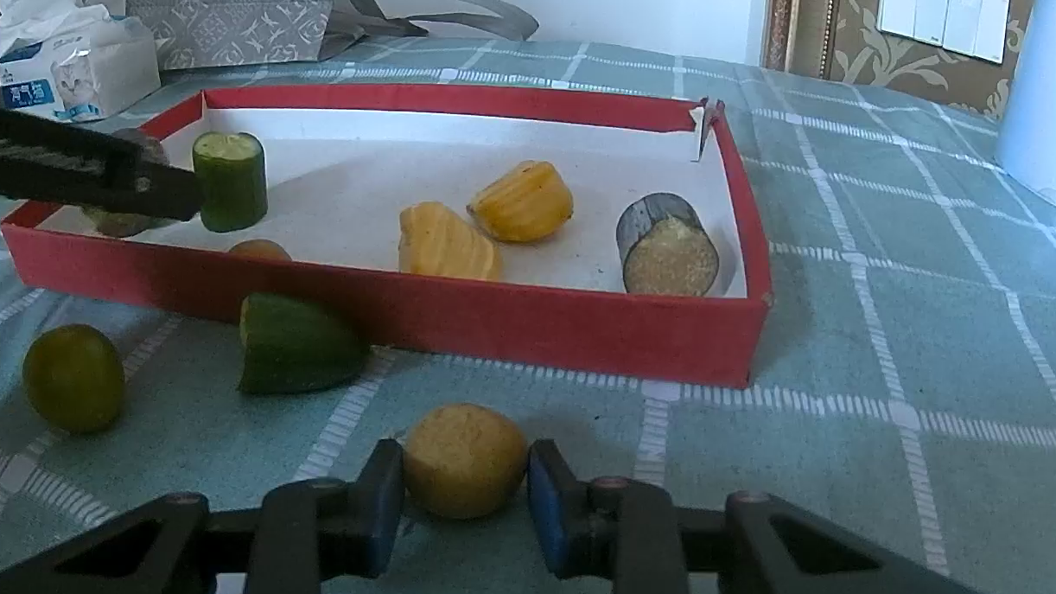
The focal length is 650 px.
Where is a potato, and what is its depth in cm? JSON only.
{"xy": [463, 457], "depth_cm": 13.5}
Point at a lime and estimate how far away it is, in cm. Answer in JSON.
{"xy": [74, 375], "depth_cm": 17.2}
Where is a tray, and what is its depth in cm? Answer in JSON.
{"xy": [353, 153], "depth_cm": 35.8}
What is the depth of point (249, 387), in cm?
19.2
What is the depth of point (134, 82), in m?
0.498
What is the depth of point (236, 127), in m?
0.388
